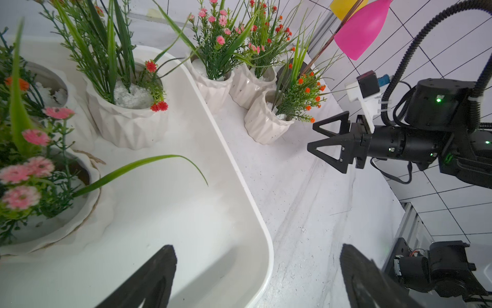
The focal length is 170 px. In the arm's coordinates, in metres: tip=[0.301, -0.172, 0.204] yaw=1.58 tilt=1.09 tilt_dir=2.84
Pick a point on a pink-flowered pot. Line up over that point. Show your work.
Pink-flowered pot: at (53, 227)
Going straight down, the gripper lands at: (186, 260)
Gap right in the picture: about -0.120 m
Gap up in the picture: about 0.019 m
Picture right, in the arm's axes = (cos(yaw), sin(yaw)) = (cos(1.58), sin(1.58)) = (-0.009, 1.000)
Picture up, in the arm's axes = (-sin(yaw), cos(yaw)) = (-1.000, -0.009)
Move = gap right * picture right + gap up * picture up = -0.120 * (-0.009, 1.000) + 0.019 * (-1.000, -0.009) = (-0.018, -0.120) m
Goal = tip + move = (0.301, -0.172) + (-0.018, -0.120) = (0.283, -0.292) m
Length of the move = sqrt((-0.018)^2 + (-0.120)^2) = 0.121 m
Lined up already (within 0.02 m)? 0.121 >= 0.02, so no
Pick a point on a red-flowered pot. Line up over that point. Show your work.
Red-flowered pot: at (125, 128)
Going straight down, the gripper lands at: (186, 260)
Gap right in the picture: about -0.107 m
Gap up in the picture: about 0.128 m
Picture right, in the arm's axes = (cos(yaw), sin(yaw)) = (cos(1.58), sin(1.58)) = (-0.009, 1.000)
Picture up, in the arm's axes = (-sin(yaw), cos(yaw)) = (-1.000, -0.009)
Move = gap right * picture right + gap up * picture up = -0.107 * (-0.009, 1.000) + 0.128 * (-1.000, -0.009) = (-0.127, -0.108) m
Goal = tip + move = (0.301, -0.172) + (-0.127, -0.108) = (0.174, -0.280) m
Length of the move = sqrt((-0.127)^2 + (-0.108)^2) = 0.167 m
Lined up already (within 0.02 m)? 0.167 >= 0.02, so no
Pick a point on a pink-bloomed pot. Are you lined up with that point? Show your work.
Pink-bloomed pot: at (213, 90)
Going straight down, the gripper lands at: (186, 260)
Gap right in the picture: about -0.013 m, after correcting for the viewing angle (in raw pixels, the point is right of the landing spot)
Gap up in the picture: about 0.231 m
Picture right, in the arm's axes = (cos(yaw), sin(yaw)) = (cos(1.58), sin(1.58)) = (-0.009, 1.000)
Picture up, in the arm's axes = (-sin(yaw), cos(yaw)) = (-1.000, -0.009)
Move = gap right * picture right + gap up * picture up = -0.013 * (-0.009, 1.000) + 0.231 * (-1.000, -0.009) = (-0.231, -0.015) m
Goal = tip + move = (0.301, -0.172) + (-0.231, -0.015) = (0.070, -0.187) m
Length of the move = sqrt((-0.231)^2 + (-0.015)^2) = 0.231 m
Lined up (within 0.02 m)? 0.231 >= 0.02, so no
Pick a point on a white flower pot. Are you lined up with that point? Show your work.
White flower pot: at (250, 90)
Going straight down, the gripper lands at: (186, 260)
Gap right in the picture: about 0.065 m
Gap up in the picture: about 0.289 m
Picture right, in the arm's axes = (cos(yaw), sin(yaw)) = (cos(1.58), sin(1.58)) = (-0.009, 1.000)
Picture up, in the arm's axes = (-sin(yaw), cos(yaw)) = (-1.000, -0.009)
Move = gap right * picture right + gap up * picture up = 0.065 * (-0.009, 1.000) + 0.289 * (-1.000, -0.009) = (-0.290, 0.062) m
Goal = tip + move = (0.301, -0.172) + (-0.290, 0.062) = (0.011, -0.110) m
Length of the move = sqrt((-0.290)^2 + 0.062^2) = 0.297 m
Lined up (within 0.02 m)? 0.297 >= 0.02, so no
